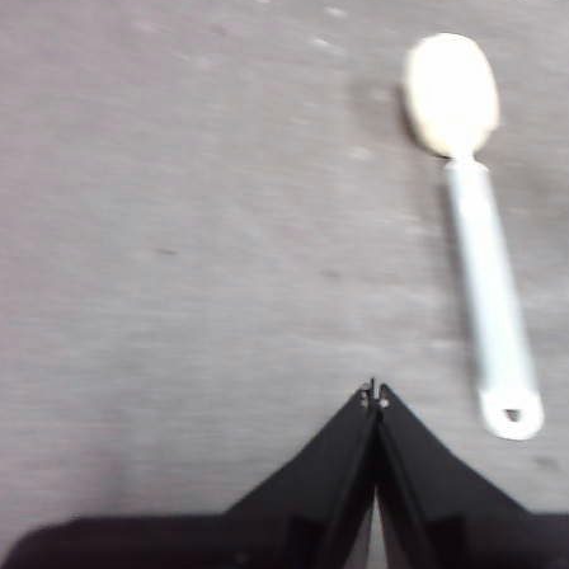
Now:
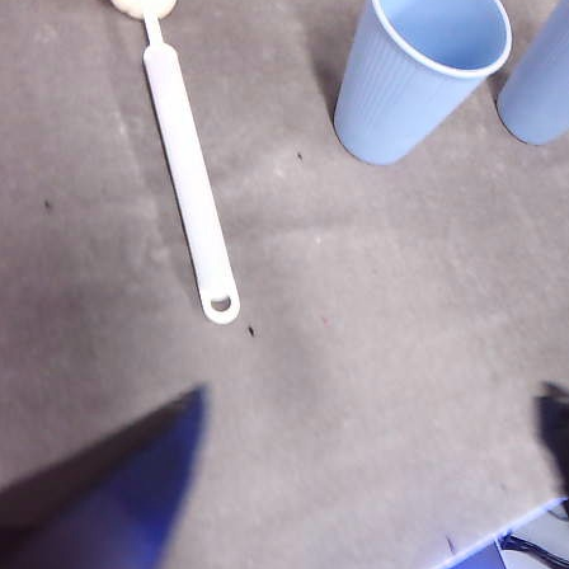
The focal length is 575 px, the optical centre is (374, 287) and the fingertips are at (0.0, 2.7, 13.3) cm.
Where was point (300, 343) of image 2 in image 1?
out of view
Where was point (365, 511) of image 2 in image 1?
out of view
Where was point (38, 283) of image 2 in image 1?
[303, 340]
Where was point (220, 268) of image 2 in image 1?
[515, 376]
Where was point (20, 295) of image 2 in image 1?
[283, 347]
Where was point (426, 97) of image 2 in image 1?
out of view
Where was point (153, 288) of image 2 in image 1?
[427, 377]
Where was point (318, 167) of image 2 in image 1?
out of view
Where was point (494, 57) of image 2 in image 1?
out of view
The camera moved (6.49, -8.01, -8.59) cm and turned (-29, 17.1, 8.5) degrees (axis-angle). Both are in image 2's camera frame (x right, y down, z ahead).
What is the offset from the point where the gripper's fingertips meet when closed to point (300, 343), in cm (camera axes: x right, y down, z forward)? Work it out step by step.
Same point in image 1: out of view, so can't triangulate
Depth by eye: about 32.5 cm
Right of the camera = (x - centre x) * depth / focal length = (300 - 374) * 32.5 / 575 = -4.2 cm
Down from the camera = (y - centre y) * depth / focal length = (343 - 287) * 32.5 / 575 = 3.2 cm
From the fingertips = (right, down, depth) - fingertips = (-4.2, 3.2, 32.5) - (0.0, 2.7, 13.3) = (-4.2, 0.5, 19.2) cm
Between the fingers? no
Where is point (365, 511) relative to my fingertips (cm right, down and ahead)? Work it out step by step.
Same point in image 1: out of view, so can't triangulate
Depth by eye: about 30.6 cm
Right of the camera = (x - centre x) * depth / focal length = (365 - 374) * 30.6 / 575 = -0.5 cm
Down from the camera = (y - centre y) * depth / focal length = (511 - 287) * 30.6 / 575 = 11.9 cm
From the fingertips = (right, down, depth) - fingertips = (-0.5, 11.9, 30.6) - (0.0, 2.7, 13.3) = (-0.5, 9.2, 17.3) cm
Between the fingers? no
